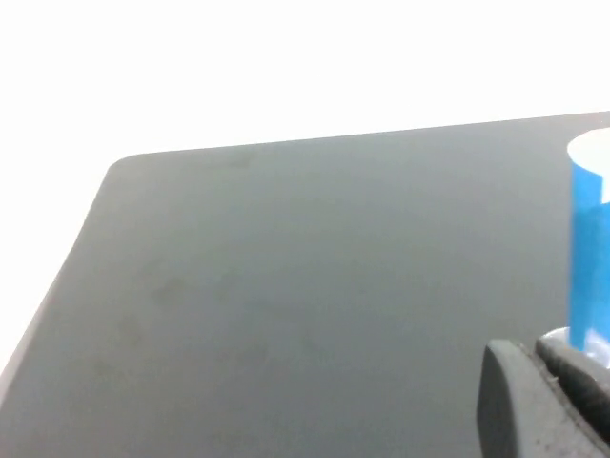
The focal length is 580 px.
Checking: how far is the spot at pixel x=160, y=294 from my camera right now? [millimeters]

~389 mm

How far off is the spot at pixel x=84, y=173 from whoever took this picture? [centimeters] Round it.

~57 cm

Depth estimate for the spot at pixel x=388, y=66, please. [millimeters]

~599 mm

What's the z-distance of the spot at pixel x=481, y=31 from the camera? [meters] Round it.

~0.59 m

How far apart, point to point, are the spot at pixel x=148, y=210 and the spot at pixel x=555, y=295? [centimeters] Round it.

~32 cm

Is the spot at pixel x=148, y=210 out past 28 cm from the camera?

Yes

